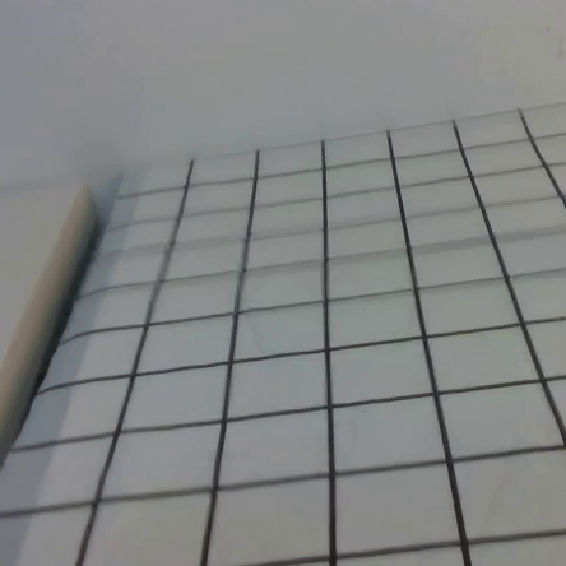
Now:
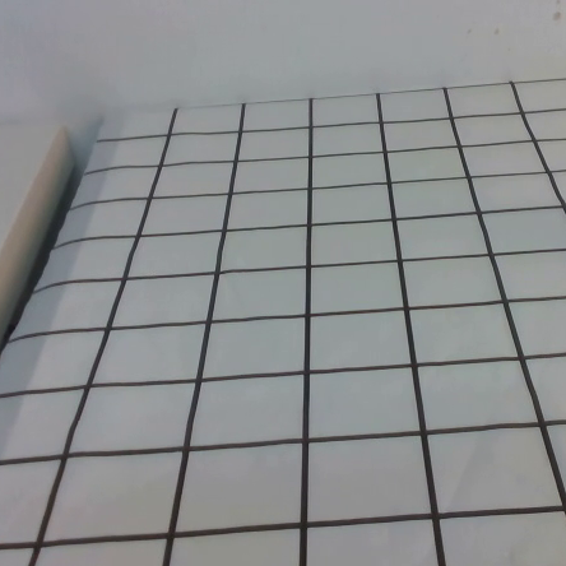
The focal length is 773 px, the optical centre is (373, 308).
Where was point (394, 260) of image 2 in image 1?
[410, 289]
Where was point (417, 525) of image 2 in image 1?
[447, 553]
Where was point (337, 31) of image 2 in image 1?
[344, 73]
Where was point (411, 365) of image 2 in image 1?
[432, 393]
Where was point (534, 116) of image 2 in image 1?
[544, 141]
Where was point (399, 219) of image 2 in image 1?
[414, 248]
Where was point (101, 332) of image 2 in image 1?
[126, 378]
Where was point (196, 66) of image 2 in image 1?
[210, 117]
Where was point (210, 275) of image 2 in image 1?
[230, 316]
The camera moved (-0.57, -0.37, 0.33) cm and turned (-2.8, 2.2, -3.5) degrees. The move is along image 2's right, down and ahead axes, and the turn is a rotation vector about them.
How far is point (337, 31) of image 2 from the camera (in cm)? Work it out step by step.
Same point in image 1: (344, 73)
Lens distortion: small
Without the rotation = (344, 73) rotated by (2.8, -2.2, 3.5) degrees = (329, 28)
Parallax in x = 329 − 337 = -8 px, too small to triangulate
Estimated depth ≈ 56.2 cm
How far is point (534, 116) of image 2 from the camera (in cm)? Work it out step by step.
Same point in image 1: (544, 141)
Lens distortion: small
Without the rotation = (544, 141) rotated by (2.8, -2.2, 3.5) degrees = (526, 112)
Parallax in x = 526 − 534 = -8 px, too small to triangulate
Estimated depth ≈ 55.2 cm
